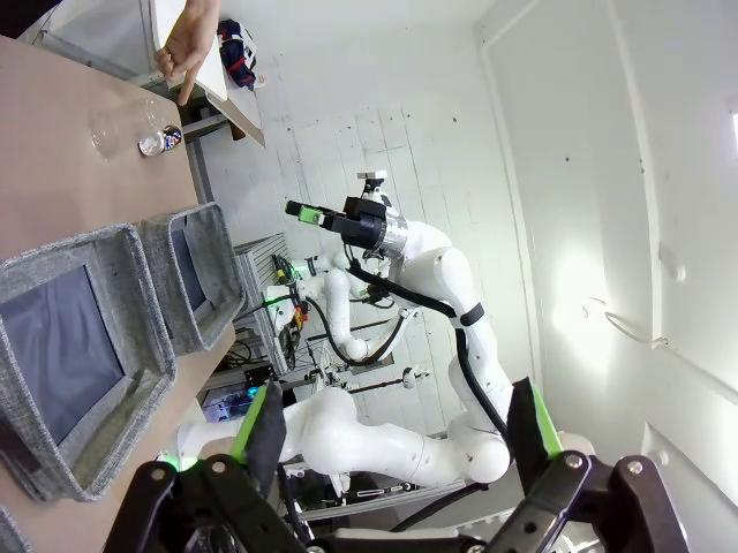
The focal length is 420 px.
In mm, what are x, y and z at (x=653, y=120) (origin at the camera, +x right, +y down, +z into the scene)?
(1351, -787, 1590)

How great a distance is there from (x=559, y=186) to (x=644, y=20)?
148.8 cm

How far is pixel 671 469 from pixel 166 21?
3261 mm

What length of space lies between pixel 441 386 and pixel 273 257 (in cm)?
231.8

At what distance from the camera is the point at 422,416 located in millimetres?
3966

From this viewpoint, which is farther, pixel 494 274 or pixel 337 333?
pixel 494 274

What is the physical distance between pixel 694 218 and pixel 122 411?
215.1 centimetres

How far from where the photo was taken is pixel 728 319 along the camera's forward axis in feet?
4.598

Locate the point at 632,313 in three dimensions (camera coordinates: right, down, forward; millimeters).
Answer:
(1585, 188, 2217)

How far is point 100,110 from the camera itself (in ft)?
1.734

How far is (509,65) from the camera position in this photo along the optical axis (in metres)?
2.833

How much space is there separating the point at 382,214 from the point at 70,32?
77.74 inches

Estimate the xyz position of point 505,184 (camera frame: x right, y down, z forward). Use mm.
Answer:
(1189, -885, 3566)

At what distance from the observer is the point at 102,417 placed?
1.339ft

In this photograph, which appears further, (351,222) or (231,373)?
(231,373)

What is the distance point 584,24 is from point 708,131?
0.991 meters

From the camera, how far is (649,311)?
2022 millimetres

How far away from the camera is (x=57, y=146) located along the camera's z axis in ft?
1.356

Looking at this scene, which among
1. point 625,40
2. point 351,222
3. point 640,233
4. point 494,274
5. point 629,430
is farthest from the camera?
point 494,274

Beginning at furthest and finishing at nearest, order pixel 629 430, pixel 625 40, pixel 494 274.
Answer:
pixel 494 274 > pixel 629 430 > pixel 625 40

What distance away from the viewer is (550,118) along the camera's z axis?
2552 mm

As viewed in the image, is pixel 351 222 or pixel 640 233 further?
pixel 640 233

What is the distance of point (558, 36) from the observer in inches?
81.70
